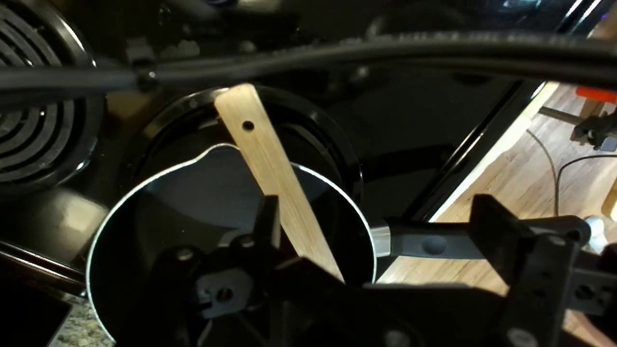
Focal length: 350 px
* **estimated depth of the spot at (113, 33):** 27.7 centimeters.
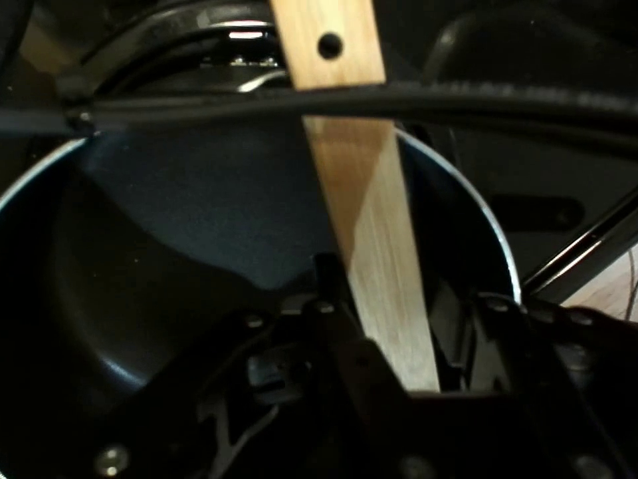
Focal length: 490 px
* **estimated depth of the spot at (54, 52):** 21.3 centimeters.
